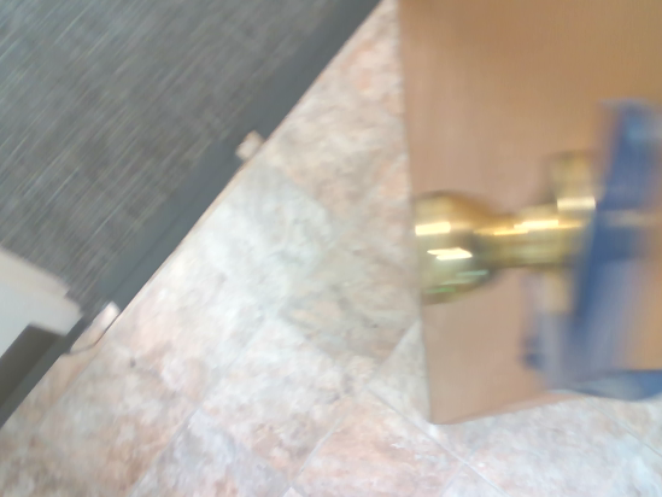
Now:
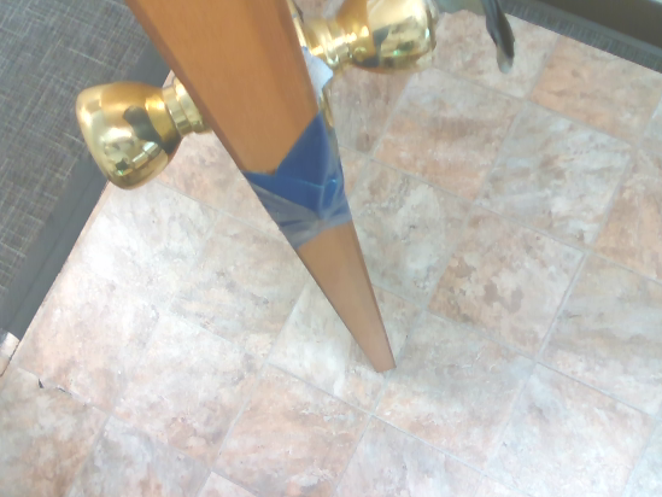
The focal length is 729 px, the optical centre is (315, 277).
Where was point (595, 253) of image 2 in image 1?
out of view
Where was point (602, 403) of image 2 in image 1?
out of view
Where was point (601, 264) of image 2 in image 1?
out of view
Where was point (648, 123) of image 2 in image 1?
out of view
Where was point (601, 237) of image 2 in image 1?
out of view
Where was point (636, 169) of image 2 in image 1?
out of view
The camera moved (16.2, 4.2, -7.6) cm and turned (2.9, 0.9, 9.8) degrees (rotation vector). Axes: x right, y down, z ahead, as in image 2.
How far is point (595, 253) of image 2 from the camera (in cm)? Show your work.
Same point in image 1: out of view, so can't triangulate
Depth ≈ 107.7 cm
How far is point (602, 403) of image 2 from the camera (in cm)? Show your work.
Same point in image 1: out of view, so can't triangulate
Depth ≈ 103.1 cm
